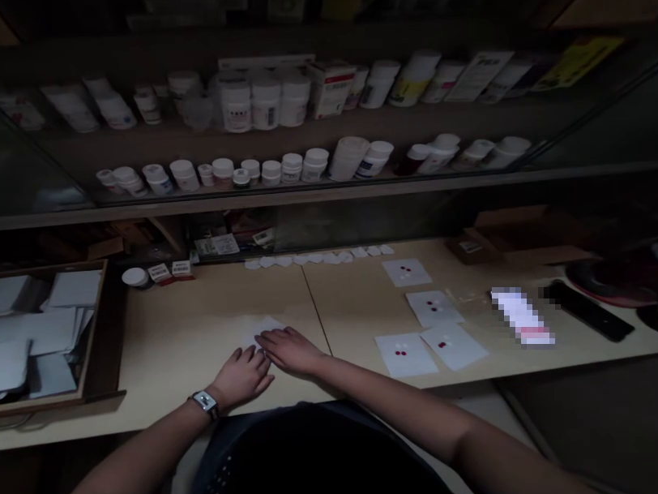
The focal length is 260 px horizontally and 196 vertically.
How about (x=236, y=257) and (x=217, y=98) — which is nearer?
(x=217, y=98)

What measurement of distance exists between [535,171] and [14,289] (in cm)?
106.7

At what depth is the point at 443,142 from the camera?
477 mm

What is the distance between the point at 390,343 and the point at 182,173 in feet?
2.055

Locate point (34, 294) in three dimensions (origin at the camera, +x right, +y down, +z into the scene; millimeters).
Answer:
(-668, 152, 439)

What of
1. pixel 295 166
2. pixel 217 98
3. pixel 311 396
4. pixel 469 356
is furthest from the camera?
pixel 311 396

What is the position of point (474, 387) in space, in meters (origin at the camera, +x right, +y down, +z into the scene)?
(0.634, 0.857, 1.480)

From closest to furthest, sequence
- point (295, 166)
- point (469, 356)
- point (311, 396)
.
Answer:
point (295, 166) → point (469, 356) → point (311, 396)

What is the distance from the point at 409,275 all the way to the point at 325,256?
0.724 ft

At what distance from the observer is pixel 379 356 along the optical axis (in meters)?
0.621

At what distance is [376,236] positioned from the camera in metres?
0.802

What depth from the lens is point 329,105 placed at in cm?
36.4

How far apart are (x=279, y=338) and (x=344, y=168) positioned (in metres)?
0.446

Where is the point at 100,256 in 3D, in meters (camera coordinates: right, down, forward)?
(-0.602, 0.037, 0.554)

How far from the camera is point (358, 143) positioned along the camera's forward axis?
1.372 ft

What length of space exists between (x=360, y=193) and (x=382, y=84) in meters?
0.207

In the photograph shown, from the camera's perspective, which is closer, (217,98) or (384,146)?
(217,98)

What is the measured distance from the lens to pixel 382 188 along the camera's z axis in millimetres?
487

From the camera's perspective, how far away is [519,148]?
1.787 ft

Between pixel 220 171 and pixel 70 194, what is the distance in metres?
0.245

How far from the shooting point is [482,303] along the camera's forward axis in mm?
757

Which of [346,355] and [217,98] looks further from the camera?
[346,355]

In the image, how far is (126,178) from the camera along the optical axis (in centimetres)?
32.7
